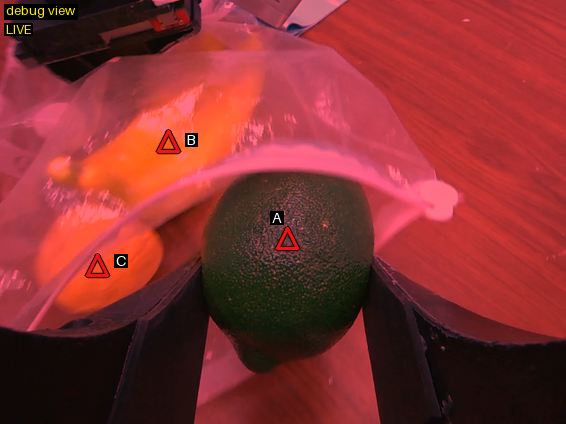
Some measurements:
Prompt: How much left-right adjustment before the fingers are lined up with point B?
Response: left 73mm

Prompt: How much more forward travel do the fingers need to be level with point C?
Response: 9mm

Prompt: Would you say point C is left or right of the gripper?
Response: left

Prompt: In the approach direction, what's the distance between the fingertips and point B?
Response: 89mm

